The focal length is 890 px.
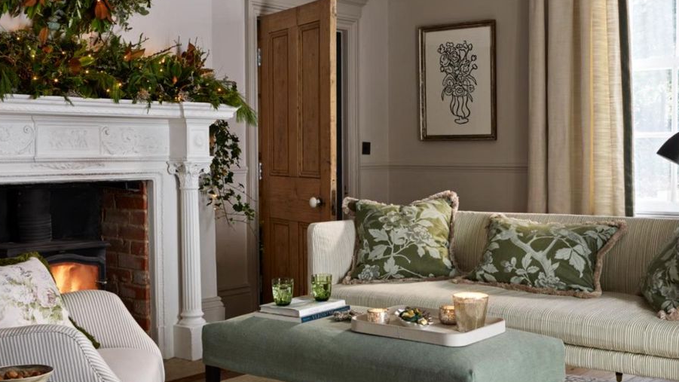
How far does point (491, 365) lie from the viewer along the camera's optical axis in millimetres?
2797

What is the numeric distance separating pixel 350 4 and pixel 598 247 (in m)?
3.05

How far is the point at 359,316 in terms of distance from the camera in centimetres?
324

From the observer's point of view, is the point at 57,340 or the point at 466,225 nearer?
the point at 57,340

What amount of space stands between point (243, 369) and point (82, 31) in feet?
6.20

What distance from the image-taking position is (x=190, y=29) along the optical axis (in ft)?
15.7

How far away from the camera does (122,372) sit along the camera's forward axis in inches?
107

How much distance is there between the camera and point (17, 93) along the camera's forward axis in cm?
375

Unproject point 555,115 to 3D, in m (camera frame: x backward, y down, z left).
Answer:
(-5.71, -0.49, -1.40)

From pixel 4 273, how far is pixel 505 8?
4157 mm

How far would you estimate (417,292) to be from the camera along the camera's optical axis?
4.02 m

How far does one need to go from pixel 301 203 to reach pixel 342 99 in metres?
1.31

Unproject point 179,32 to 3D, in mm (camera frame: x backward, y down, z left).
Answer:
(-4736, -846, 849)

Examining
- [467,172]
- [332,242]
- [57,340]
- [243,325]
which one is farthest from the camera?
[467,172]

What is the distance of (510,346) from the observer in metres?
2.94

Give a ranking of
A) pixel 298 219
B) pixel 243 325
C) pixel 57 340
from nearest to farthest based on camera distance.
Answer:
pixel 57 340
pixel 243 325
pixel 298 219

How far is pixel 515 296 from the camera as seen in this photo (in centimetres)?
382

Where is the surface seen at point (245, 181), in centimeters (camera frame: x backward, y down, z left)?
(-556, -6, 59)

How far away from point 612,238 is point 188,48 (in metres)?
2.32

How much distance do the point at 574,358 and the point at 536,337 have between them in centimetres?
52

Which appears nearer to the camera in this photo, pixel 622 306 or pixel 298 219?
pixel 622 306

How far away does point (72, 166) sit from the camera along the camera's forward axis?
162 inches

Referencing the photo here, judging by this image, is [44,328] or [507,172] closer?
[44,328]
